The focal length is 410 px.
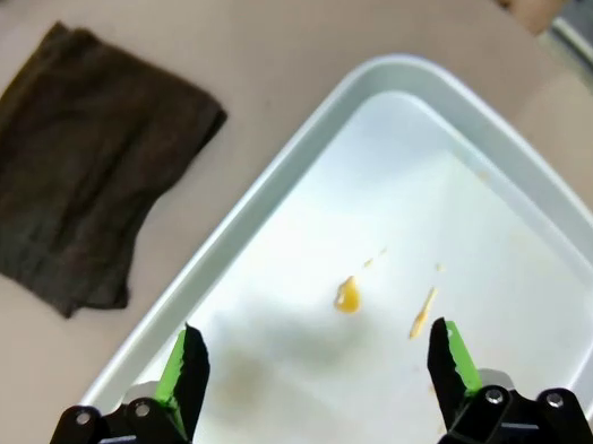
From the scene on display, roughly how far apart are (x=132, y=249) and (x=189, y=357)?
13.5 centimetres

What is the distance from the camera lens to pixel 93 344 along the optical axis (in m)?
0.23

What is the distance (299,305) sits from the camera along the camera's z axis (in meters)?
0.24

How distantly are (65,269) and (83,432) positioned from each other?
16.3cm

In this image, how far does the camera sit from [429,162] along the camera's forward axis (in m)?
0.27

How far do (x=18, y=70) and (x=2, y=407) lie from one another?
24.0cm

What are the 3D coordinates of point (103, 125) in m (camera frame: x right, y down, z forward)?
(-0.119, -0.059, 0.231)

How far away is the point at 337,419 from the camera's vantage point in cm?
23.6

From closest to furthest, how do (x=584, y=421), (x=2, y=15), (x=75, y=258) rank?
1. (x=584, y=421)
2. (x=75, y=258)
3. (x=2, y=15)

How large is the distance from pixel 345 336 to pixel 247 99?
0.16 m

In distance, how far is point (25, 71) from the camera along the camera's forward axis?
0.761 ft

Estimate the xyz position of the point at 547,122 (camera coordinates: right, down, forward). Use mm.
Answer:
(204, -80, 286)

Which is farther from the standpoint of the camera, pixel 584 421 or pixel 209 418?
pixel 209 418

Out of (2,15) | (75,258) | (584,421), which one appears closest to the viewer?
(584,421)

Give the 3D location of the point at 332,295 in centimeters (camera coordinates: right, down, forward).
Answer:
(2.1, 4.4, 24.5)

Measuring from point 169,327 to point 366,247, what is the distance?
126 millimetres

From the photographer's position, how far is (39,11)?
248 mm

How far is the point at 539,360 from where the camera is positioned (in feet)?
0.85

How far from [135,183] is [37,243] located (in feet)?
0.24

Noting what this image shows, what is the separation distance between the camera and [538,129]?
284 mm

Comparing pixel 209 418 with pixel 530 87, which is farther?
pixel 530 87

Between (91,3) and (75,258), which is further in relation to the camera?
(91,3)

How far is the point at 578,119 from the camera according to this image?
293 millimetres
